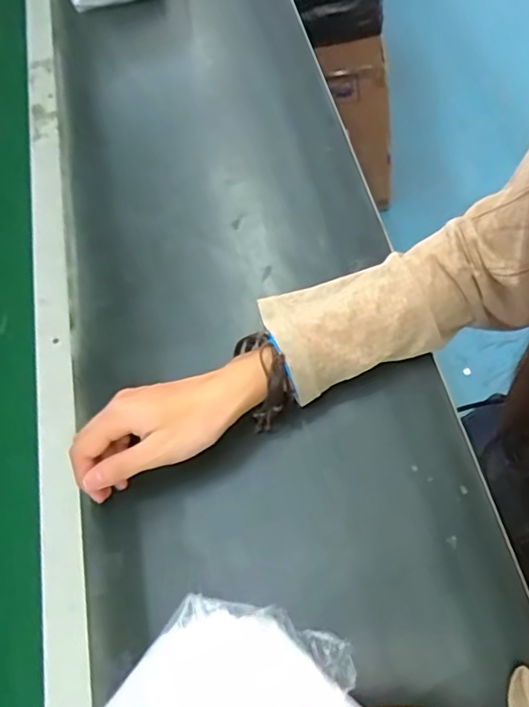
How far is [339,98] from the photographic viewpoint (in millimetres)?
1116

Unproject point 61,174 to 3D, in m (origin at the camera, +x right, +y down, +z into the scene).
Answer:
(-0.208, -0.187, 0.612)

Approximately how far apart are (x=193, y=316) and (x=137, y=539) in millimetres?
194

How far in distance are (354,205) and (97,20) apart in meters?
0.442

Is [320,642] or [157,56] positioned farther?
[157,56]

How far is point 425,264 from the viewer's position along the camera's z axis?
1.420 ft

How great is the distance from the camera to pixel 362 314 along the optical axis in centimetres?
43.1

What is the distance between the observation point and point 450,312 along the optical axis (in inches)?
17.17

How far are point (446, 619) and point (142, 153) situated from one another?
0.537 meters

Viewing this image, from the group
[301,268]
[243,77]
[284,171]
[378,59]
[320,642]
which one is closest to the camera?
[320,642]

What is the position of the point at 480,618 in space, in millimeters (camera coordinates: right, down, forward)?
(152, 184, 378)

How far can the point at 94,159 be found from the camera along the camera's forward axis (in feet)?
2.037

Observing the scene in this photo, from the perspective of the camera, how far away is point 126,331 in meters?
0.513

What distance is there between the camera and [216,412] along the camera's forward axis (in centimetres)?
41.4

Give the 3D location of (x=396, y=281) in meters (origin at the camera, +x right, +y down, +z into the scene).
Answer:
(0.107, -0.057, 0.435)

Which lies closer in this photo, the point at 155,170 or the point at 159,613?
the point at 159,613

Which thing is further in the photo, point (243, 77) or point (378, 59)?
point (378, 59)

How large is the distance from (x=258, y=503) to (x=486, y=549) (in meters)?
0.172

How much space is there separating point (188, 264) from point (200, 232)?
41mm

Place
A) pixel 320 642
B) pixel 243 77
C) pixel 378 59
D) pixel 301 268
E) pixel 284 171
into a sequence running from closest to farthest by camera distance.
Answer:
pixel 320 642 → pixel 301 268 → pixel 284 171 → pixel 243 77 → pixel 378 59

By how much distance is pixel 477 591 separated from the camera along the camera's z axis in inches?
15.20

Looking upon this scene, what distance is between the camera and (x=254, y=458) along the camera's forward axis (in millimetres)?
452
